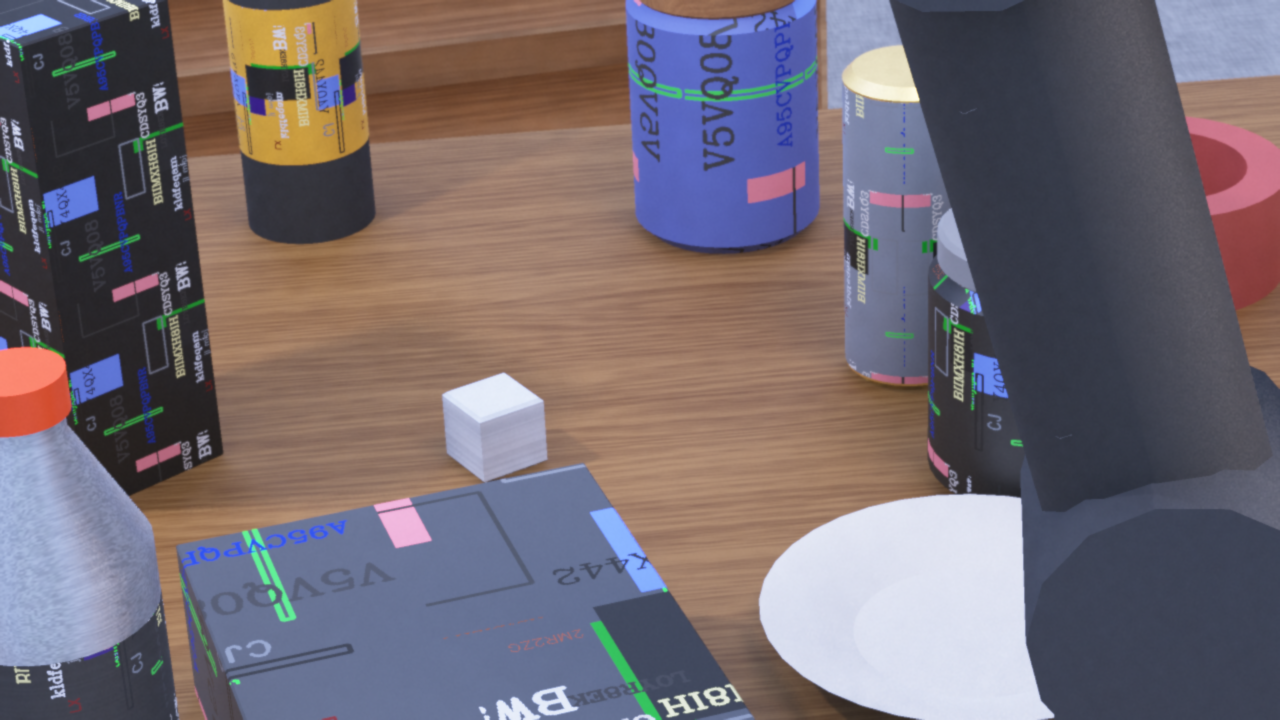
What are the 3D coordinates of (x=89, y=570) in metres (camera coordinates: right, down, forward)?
(-0.157, 0.060, 0.845)

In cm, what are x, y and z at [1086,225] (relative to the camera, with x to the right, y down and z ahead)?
(11.5, -3.5, 76.4)

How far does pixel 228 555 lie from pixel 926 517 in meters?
0.26

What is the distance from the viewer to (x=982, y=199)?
2.535 feet

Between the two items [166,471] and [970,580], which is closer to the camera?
[970,580]

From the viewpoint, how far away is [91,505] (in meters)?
0.85

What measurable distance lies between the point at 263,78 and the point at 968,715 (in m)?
0.51

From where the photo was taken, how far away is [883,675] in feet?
3.36

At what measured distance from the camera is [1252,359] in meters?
1.23

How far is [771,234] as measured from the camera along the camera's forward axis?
1.33 m

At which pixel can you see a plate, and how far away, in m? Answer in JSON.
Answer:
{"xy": [911, 609], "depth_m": 1.062}

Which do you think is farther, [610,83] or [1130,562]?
[610,83]

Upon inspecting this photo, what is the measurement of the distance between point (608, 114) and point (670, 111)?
1.45m

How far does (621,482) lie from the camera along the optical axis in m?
1.16

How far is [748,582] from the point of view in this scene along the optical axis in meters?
1.09

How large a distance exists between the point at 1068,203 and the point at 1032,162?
1.5 centimetres

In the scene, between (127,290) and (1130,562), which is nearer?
(1130,562)

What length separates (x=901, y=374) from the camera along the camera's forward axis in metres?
1.21
